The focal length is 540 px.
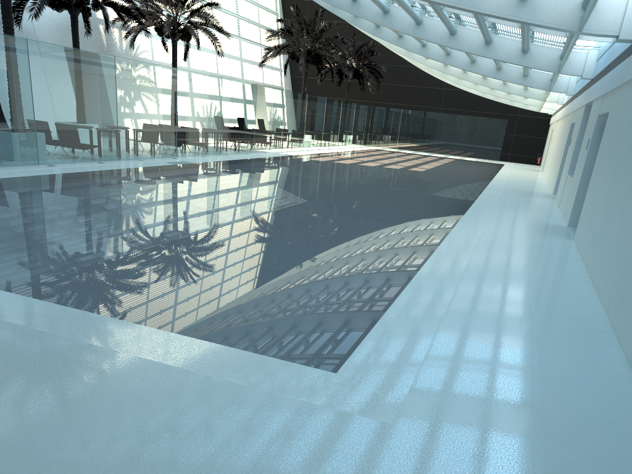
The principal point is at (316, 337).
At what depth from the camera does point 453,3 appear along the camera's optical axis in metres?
8.74

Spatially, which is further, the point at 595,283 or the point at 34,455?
the point at 595,283

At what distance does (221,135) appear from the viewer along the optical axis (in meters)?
20.0

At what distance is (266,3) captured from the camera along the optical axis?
36565mm

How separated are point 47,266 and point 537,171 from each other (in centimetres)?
3005

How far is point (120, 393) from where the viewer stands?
3.36m

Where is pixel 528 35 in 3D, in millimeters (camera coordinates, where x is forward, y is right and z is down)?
(11564, 4570, -6483)

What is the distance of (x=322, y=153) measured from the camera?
88.2ft

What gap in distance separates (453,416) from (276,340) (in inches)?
64.9

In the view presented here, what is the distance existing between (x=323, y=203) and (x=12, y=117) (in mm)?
7075

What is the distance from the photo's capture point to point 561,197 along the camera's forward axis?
14.8m

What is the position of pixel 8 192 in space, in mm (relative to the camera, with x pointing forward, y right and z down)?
(9367, -5356, -2511)

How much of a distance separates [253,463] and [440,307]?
11.2 feet

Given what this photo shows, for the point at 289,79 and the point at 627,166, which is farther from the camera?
the point at 289,79

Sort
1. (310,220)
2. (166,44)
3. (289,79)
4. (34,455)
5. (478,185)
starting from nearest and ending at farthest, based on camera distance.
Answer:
(34,455) → (310,220) → (478,185) → (166,44) → (289,79)

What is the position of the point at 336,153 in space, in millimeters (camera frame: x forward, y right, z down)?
(27924, 1041, -9505)

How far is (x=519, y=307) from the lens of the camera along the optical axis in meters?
5.84

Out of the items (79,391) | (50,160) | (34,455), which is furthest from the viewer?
(50,160)

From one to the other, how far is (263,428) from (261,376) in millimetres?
725

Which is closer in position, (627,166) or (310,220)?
(627,166)

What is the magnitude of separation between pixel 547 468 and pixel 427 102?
128 feet

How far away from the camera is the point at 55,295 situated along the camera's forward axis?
4945 millimetres

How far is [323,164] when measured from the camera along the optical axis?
69.3 feet
